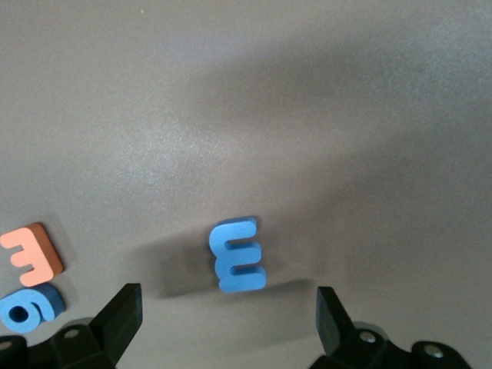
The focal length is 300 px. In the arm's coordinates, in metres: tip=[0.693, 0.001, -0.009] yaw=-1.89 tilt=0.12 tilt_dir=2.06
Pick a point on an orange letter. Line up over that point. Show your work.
Orange letter: at (33, 252)
Spot straight below the gripper: (229, 300)
Offset right in the picture ≈ -0.103 m
Offset up in the picture ≈ 0.030 m
Picture right, in the arm's axes = (cos(yaw), sin(yaw)) = (cos(-1.89), sin(-1.89)) = (-0.314, -0.949)
Picture up, in the arm's axes = (-sin(yaw), cos(yaw)) = (0.949, -0.314)
Move = offset right · picture right + offset up · picture up = -0.103 · (-0.314, -0.949) + 0.030 · (0.949, -0.314) = (0.061, 0.088) m
Goal = tip + move = (0.693, 0.001) + (0.061, 0.088) = (0.754, 0.089) m
Length of the move = √(0.061² + 0.088²) = 0.107 m
Already lined up (within 0.02 m)? 0.107 ≥ 0.02, so no
